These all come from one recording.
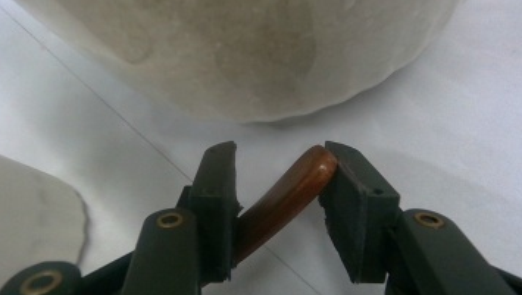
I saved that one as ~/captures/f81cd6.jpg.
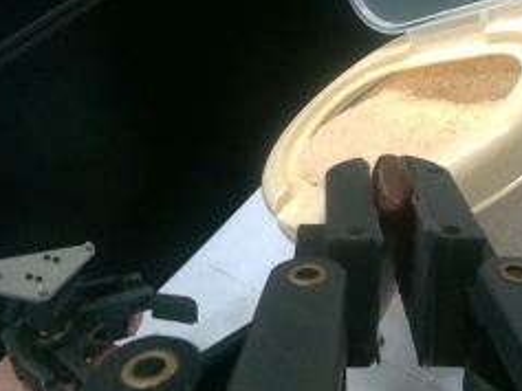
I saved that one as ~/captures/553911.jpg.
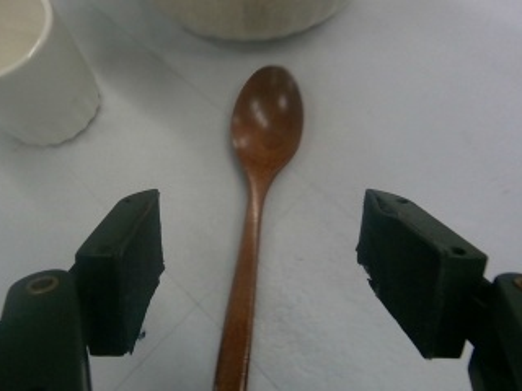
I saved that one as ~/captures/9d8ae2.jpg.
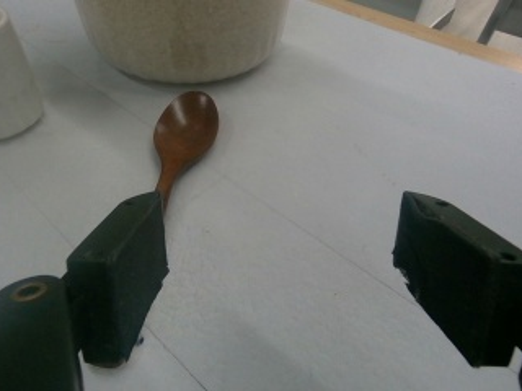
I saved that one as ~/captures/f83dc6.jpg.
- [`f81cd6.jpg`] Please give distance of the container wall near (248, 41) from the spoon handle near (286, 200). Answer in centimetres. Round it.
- 4 cm.
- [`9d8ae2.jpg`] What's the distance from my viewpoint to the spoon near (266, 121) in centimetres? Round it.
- 20 cm.
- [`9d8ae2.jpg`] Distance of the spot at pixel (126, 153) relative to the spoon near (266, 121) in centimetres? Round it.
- 9 cm.
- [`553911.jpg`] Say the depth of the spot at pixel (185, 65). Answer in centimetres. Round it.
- 125 cm.
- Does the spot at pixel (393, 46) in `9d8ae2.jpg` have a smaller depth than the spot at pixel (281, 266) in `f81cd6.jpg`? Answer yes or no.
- No.
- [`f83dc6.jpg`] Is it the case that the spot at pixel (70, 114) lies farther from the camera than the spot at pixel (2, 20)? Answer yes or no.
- Yes.
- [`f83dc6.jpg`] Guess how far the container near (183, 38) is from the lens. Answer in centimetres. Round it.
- 24 cm.
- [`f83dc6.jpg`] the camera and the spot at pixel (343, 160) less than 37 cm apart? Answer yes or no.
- Yes.
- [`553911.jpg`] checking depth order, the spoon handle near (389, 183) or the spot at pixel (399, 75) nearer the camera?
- The spoon handle near (389, 183).
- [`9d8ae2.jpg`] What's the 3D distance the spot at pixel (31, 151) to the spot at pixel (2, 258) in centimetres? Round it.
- 7 cm.
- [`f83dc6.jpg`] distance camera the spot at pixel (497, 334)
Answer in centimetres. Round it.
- 7 cm.
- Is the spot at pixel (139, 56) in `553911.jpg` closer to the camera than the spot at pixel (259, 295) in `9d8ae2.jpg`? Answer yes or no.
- No.
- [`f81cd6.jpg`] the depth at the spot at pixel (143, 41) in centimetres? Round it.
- 8 cm.
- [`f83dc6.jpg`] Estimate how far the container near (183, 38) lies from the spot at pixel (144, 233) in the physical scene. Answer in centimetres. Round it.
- 20 cm.
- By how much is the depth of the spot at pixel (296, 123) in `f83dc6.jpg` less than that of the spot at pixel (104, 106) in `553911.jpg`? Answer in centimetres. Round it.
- 91 cm.
